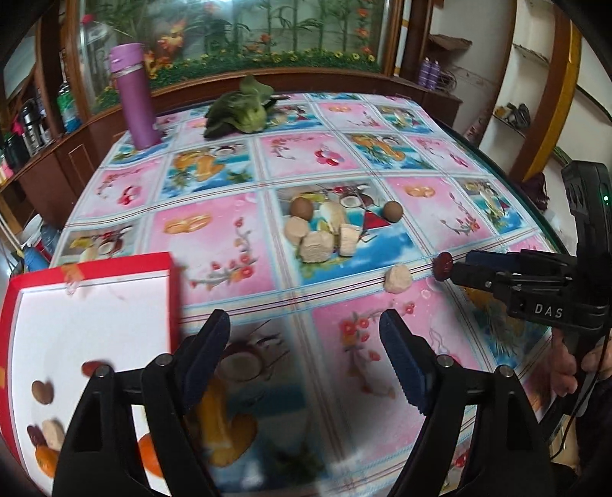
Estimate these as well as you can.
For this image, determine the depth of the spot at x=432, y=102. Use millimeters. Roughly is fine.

Depth: 1122 millimeters.

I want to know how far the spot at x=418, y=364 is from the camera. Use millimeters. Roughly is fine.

It's roughly 71 millimeters from the lens.

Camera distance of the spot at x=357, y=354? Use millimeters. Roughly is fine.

Depth: 155 millimeters.

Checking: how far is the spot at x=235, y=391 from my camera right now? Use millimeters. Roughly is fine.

About 134 millimeters from the camera.

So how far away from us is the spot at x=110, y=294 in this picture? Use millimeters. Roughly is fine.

159 millimeters.

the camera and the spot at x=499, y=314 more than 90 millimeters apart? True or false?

true

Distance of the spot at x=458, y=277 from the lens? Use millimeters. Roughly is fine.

159 millimeters, roughly.

